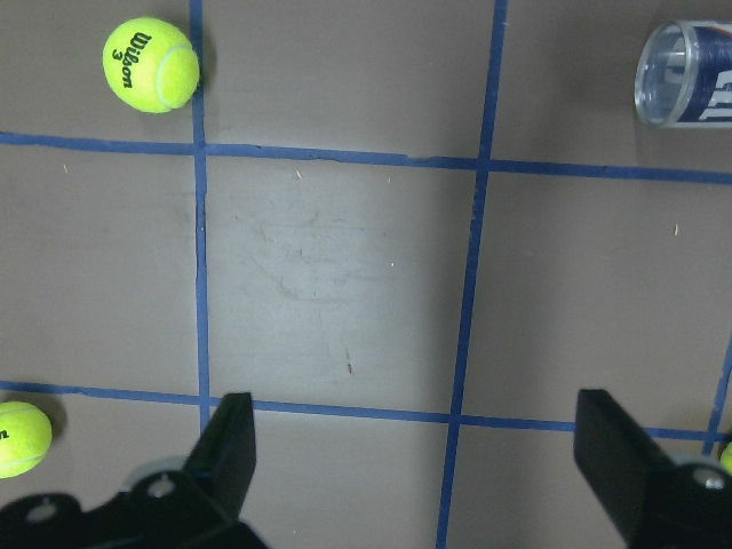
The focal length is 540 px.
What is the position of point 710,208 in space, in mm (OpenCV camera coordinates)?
(281, -54, 447)

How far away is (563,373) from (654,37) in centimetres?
28.6

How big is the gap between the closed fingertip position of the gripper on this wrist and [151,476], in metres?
0.080

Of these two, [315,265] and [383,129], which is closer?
[383,129]

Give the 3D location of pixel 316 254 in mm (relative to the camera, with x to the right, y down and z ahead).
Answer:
(-52, -16, 470)

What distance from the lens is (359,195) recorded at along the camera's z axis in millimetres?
455

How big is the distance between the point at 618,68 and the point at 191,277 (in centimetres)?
39.8

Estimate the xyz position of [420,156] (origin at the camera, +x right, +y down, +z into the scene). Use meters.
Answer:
(0.037, -0.097, 0.445)

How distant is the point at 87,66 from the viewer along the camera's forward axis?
1.434 feet

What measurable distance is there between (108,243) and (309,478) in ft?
0.961

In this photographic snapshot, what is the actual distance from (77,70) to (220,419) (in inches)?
16.75

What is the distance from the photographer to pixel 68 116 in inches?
17.63

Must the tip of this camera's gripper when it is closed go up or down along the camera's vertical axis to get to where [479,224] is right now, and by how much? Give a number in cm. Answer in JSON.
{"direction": "up", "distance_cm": 8.0}

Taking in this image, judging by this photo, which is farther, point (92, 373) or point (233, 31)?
point (92, 373)

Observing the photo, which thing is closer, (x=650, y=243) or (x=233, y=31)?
(x=233, y=31)

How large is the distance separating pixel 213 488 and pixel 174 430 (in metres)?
0.457

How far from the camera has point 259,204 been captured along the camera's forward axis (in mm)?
461

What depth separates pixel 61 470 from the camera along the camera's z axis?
0.540 metres

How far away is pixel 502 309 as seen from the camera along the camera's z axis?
47.6 cm

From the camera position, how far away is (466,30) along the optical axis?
1.373 feet

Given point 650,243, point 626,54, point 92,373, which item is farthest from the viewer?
point 92,373

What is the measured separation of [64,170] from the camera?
460 mm

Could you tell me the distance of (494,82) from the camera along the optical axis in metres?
0.427

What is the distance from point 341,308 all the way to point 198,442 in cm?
36.5

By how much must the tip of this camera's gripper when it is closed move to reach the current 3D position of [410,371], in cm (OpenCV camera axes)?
(2.1, 5.3, 33.7)

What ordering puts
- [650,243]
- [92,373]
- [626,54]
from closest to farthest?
[626,54]
[650,243]
[92,373]

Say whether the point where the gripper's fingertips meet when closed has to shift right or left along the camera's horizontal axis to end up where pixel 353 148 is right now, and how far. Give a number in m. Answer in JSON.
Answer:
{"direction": "left", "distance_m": 0.029}
